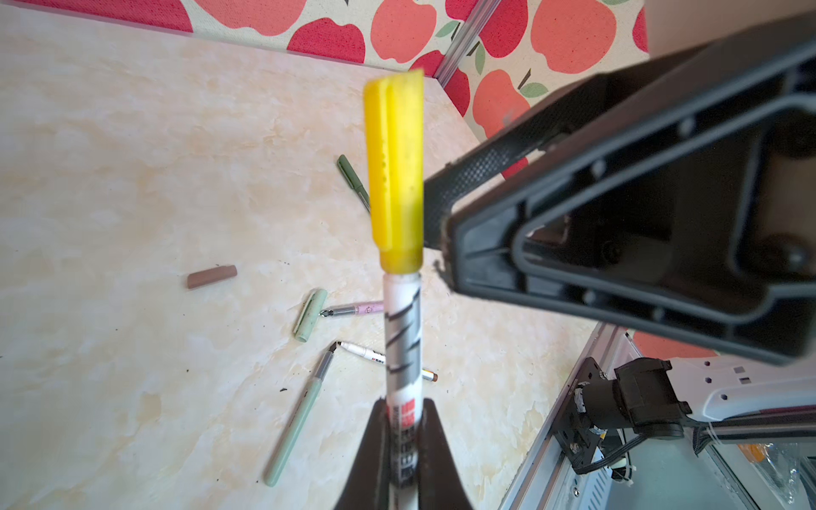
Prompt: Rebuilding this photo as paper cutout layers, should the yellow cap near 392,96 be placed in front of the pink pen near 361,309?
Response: Yes

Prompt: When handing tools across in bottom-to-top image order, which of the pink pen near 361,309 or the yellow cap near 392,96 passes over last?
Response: The yellow cap

